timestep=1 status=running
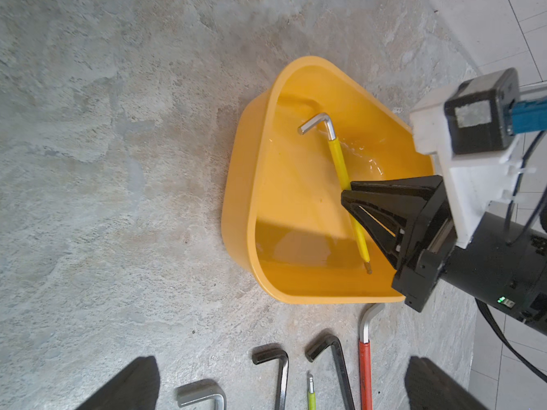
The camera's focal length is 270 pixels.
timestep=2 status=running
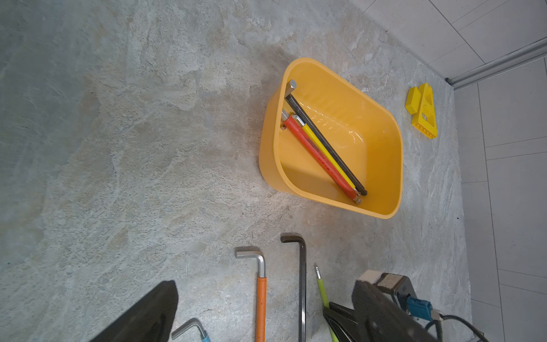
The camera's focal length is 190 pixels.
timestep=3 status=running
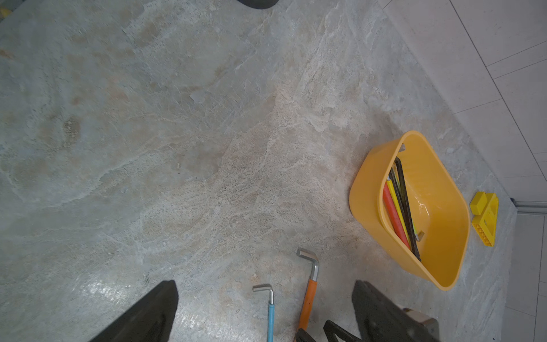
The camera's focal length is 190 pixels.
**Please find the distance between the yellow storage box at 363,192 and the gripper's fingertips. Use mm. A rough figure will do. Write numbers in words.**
Two hundred thirty-eight millimetres.

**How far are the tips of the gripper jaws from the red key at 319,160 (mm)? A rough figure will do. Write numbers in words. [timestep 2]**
Two hundred thirty-five millimetres.

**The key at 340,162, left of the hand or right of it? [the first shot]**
Right.

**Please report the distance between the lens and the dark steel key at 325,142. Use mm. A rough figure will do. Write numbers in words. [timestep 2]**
Three hundred eleven millimetres.

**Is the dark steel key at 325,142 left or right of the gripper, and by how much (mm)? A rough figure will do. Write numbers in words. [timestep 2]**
Right: ninety-nine millimetres.

